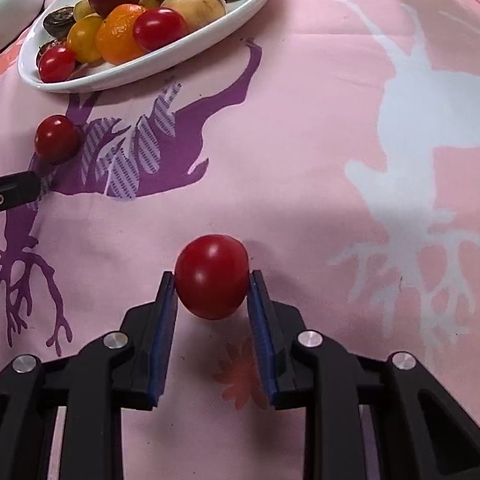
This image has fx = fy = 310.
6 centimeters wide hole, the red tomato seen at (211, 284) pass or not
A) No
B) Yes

B) Yes

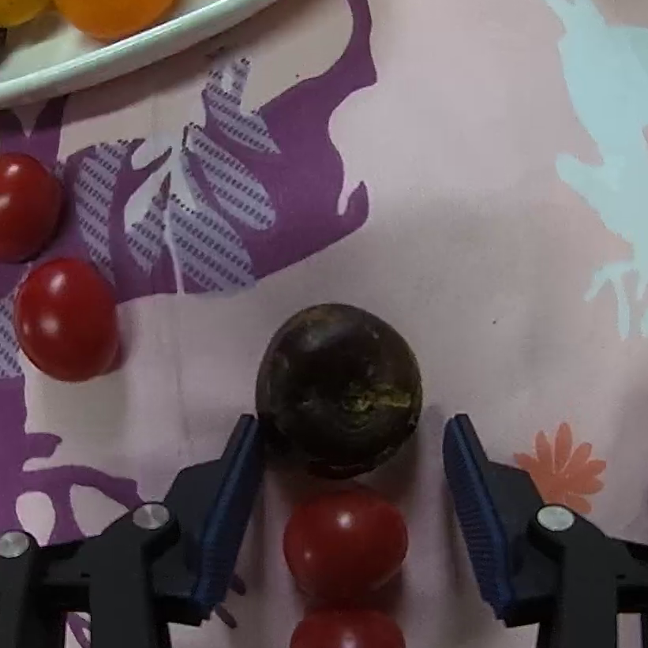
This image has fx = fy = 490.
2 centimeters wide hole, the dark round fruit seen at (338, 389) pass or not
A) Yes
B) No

B) No

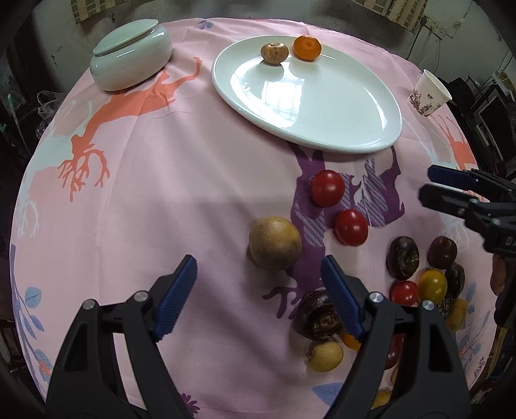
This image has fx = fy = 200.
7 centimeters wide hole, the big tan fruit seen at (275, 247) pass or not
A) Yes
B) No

A) Yes

